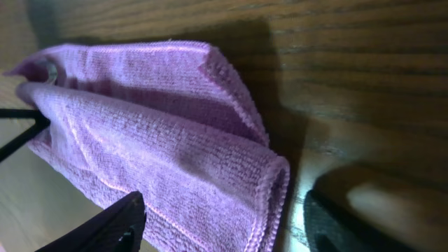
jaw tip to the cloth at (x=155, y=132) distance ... 5 centimeters
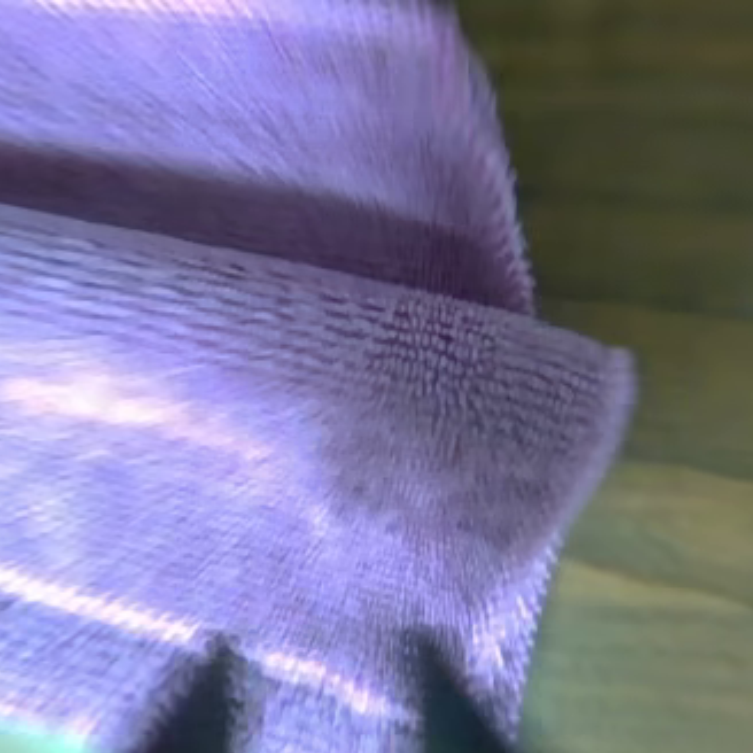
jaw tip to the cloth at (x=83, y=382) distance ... 7 centimeters
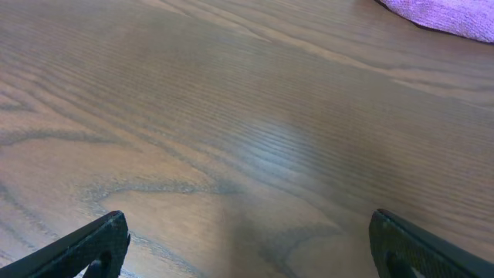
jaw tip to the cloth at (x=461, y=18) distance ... 39 centimeters
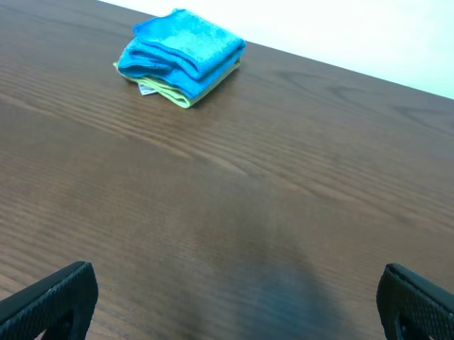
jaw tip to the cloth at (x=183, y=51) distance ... 31 centimeters
